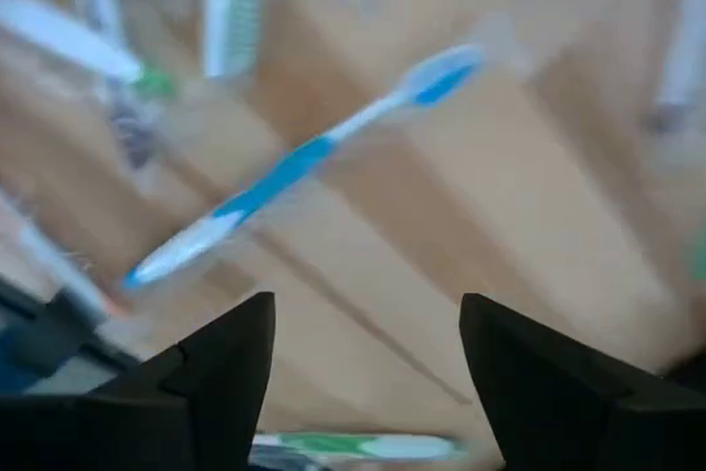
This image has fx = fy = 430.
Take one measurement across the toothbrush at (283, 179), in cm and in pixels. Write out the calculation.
True span ~ 19.3 cm
Opposite edges: (124, 286), (481, 48)
Apparent span = sqrt((481 - 124)**2 + (286 - 48)**2) = 429 px
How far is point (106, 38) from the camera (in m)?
0.14
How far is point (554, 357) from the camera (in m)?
0.07
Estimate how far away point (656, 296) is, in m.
0.24
